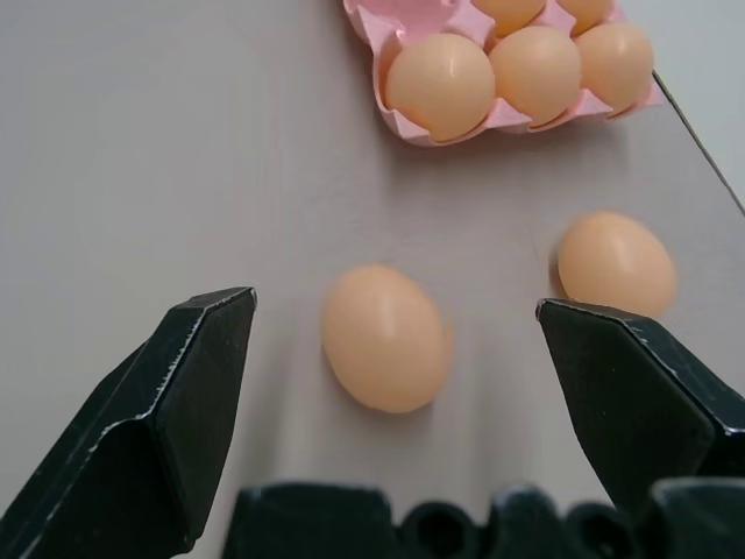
Operator: Would the loose eggs make it through a 3 inches-wide passage?
Robot: yes
